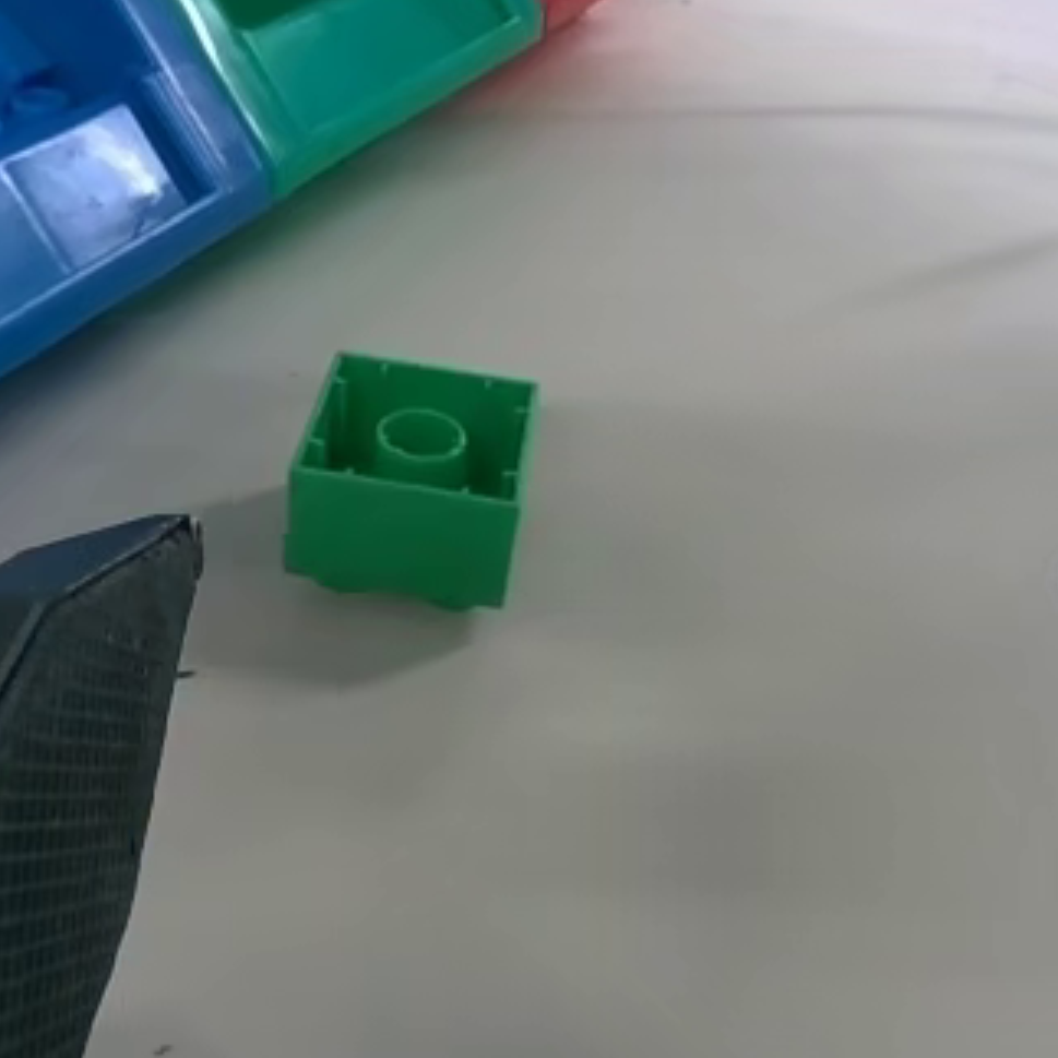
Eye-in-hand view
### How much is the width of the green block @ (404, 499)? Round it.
It measures about 3 cm.

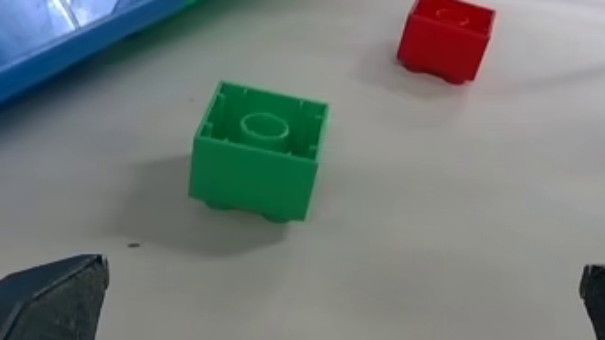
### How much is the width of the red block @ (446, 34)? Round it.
It measures about 3 cm.

